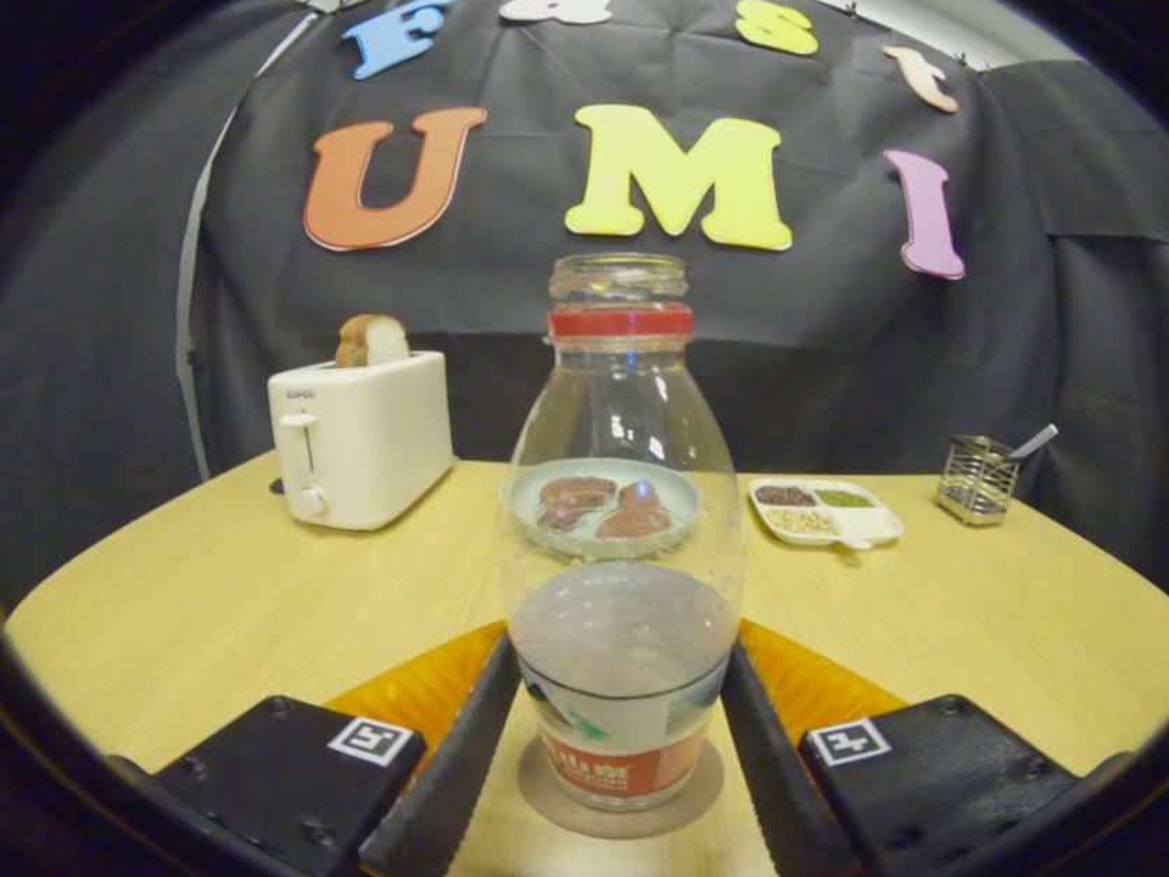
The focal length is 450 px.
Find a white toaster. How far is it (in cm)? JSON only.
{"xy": [358, 416], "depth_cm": 35.3}
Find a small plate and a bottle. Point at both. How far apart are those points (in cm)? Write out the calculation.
Small plate: pixel (681, 500), depth ≈ 9.6 cm
Bottle: pixel (625, 548), depth ≈ 9.3 cm
Difference in the image plane ≈ 1.7 cm
Depth difference = 9.6 − 9.3 = 0.3 cm
Straight-line distance = √(difference in the image plane² + depth difference²) = √(1.7² + 0.3²) = 1.7 cm
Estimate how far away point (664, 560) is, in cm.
9.5
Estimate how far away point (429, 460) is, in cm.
48.6
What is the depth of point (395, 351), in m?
0.447
